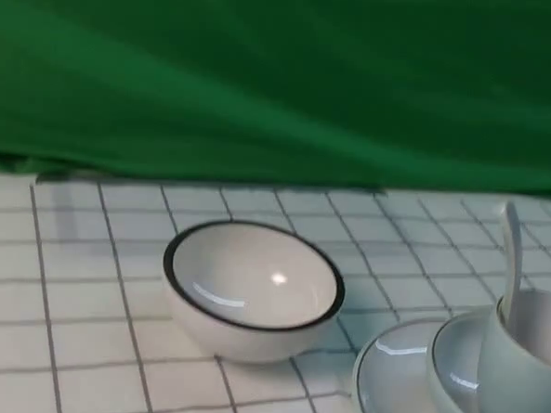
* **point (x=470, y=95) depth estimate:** 0.760 m
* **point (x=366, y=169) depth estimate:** 0.751 m
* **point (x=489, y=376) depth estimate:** 0.484 m
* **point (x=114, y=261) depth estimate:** 0.590 m
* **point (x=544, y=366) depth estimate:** 0.444 m
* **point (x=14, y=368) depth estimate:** 0.490 m
